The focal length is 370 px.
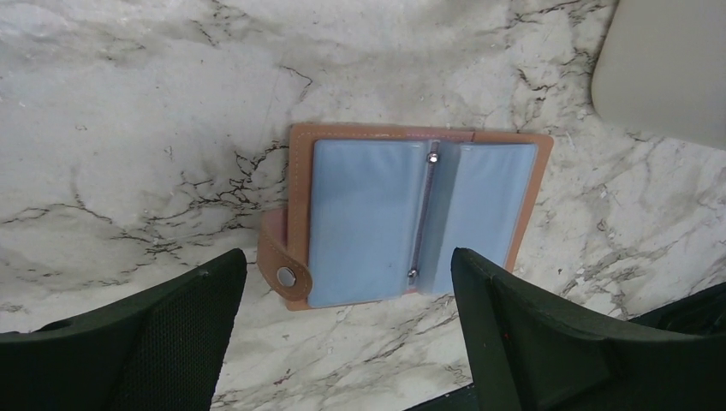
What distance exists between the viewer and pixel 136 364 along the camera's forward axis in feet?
0.252

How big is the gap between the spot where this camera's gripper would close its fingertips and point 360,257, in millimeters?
56

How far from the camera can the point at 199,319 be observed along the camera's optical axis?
0.106 metres

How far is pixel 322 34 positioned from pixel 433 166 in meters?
0.085

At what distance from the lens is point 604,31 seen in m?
0.216

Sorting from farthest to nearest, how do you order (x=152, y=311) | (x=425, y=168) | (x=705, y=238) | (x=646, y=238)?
1. (x=705, y=238)
2. (x=646, y=238)
3. (x=425, y=168)
4. (x=152, y=311)

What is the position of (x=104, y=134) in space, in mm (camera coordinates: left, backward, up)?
(105, -147, 30)

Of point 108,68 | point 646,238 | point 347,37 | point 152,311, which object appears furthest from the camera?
point 646,238

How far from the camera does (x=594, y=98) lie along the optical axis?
0.749 ft

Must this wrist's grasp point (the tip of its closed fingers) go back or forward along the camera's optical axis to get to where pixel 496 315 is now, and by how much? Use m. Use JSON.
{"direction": "back", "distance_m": 0.048}

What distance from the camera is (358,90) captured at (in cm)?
17.7

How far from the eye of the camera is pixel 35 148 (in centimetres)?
14.0

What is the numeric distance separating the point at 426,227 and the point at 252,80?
4.64 inches

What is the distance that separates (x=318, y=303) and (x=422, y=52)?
142 mm

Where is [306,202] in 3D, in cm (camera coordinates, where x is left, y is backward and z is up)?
(3.0, -18.6, 0.4)

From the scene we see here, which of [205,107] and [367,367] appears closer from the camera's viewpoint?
[205,107]

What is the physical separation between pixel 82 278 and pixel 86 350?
13.0 centimetres

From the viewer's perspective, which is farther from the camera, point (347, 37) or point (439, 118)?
point (439, 118)

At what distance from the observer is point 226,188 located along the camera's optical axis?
17.2cm

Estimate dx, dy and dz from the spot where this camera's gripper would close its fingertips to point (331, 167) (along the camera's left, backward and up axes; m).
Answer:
(0.009, -0.029, 0.039)

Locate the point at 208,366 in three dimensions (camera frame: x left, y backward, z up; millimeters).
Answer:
(48, -111, -47)

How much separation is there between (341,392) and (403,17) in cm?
23.4

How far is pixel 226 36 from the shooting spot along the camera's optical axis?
149mm

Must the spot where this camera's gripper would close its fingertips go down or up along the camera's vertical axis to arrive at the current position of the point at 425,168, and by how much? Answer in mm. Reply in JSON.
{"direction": "up", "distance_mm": 41}

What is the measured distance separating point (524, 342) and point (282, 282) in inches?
4.28

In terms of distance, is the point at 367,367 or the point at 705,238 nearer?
the point at 367,367

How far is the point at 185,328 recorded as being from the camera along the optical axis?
0.320 feet
